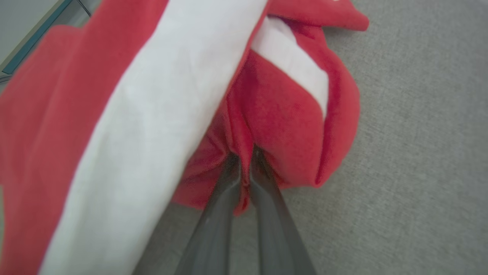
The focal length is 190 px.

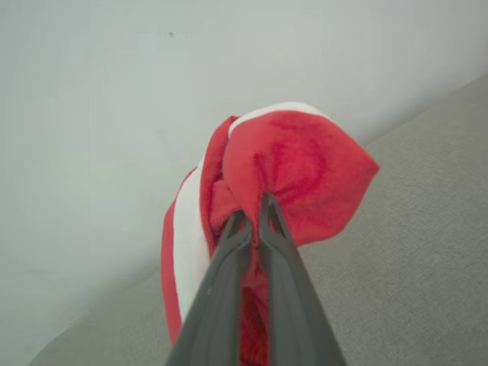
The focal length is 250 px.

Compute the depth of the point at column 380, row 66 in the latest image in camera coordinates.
Close to 17.8 in.
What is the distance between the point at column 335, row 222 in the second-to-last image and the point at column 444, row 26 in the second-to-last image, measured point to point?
About 4.2 in.
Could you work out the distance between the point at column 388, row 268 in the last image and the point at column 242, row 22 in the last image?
They're about 13.7 in apart.
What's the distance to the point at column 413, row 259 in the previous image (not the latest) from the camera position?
I'd say 2.6 in.
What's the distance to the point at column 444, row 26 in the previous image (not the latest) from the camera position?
The camera is 3.3 in from the point at column 444, row 26 in the previous image (not the latest).
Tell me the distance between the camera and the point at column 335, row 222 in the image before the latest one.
2.8 in from the camera.
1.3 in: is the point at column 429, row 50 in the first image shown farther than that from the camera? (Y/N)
Y
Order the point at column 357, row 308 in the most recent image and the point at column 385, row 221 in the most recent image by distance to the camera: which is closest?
The point at column 357, row 308 in the most recent image is closer.
